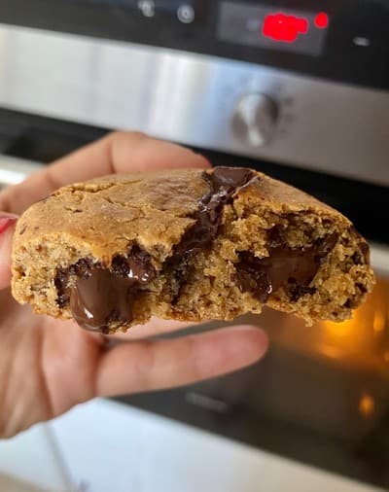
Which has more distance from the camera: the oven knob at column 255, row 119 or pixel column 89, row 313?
oven knob at column 255, row 119
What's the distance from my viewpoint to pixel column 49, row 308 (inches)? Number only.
27.1
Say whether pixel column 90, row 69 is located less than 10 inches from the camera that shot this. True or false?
false
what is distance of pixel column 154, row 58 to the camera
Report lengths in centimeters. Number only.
81.4
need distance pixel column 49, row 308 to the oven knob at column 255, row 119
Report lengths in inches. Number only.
9.5
